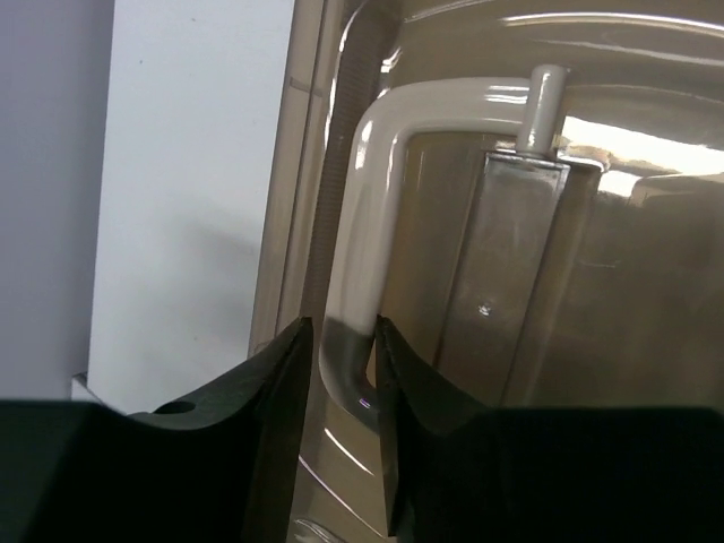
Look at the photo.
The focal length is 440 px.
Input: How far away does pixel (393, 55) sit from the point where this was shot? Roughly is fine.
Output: 14 cm.
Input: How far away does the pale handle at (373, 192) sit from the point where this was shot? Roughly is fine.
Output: 13 cm.
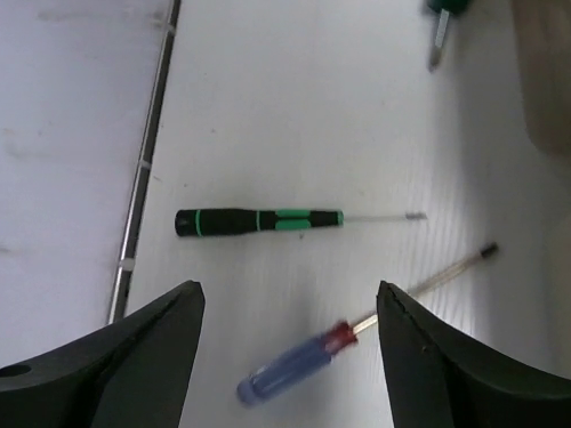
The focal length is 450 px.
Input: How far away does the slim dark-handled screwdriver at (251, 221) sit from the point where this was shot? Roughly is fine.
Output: 26 cm.
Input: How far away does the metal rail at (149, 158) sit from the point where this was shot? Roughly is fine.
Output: 29 cm.
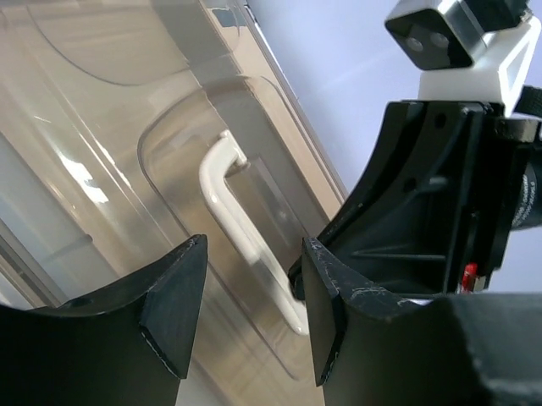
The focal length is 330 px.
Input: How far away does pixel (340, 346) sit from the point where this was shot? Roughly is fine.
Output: 7 cm.
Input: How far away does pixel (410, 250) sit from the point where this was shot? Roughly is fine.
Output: 18 cm.
